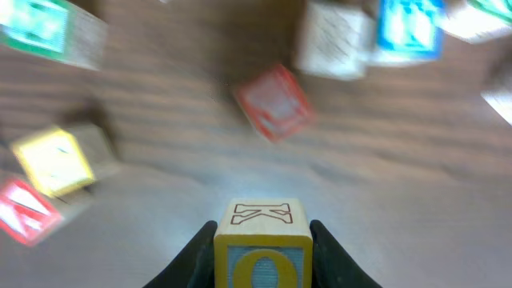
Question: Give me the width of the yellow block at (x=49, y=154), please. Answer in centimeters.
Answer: About 3.3 centimeters.

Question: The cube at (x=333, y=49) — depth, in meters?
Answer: About 0.134 meters.

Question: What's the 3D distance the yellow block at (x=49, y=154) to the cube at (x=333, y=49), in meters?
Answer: About 0.161 meters.

